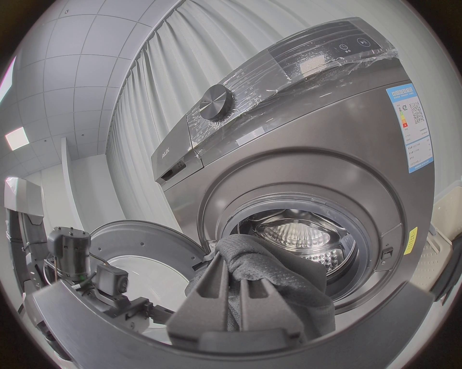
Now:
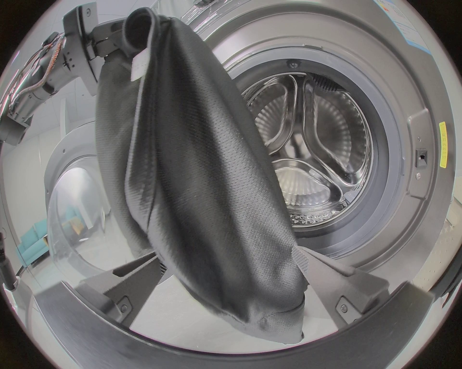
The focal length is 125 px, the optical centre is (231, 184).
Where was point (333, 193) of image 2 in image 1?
[332, 237]
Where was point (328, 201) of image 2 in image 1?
[329, 243]
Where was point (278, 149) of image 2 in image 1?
[282, 209]
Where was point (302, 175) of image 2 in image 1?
[305, 227]
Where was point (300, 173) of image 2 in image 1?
[303, 225]
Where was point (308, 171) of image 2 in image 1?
[310, 224]
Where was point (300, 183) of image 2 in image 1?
[303, 234]
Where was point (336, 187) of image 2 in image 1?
[334, 232]
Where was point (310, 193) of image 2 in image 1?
[313, 240]
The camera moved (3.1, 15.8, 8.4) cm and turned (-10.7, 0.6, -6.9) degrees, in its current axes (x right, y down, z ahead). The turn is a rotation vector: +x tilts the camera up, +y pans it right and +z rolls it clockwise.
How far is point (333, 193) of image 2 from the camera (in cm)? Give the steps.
Match in image 1: (332, 237)
Lens distortion: too large to triangulate
Estimated depth ≈ 36.8 cm
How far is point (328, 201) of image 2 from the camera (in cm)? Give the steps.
Match in image 1: (329, 243)
Lens distortion: too large to triangulate
Estimated depth ≈ 38.0 cm
